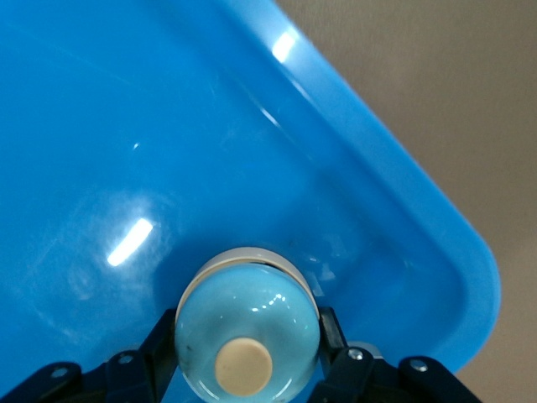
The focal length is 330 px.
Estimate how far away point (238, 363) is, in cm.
11.5
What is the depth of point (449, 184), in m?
0.152
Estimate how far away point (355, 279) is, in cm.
15.5
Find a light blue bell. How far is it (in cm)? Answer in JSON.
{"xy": [247, 328], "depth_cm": 12.0}
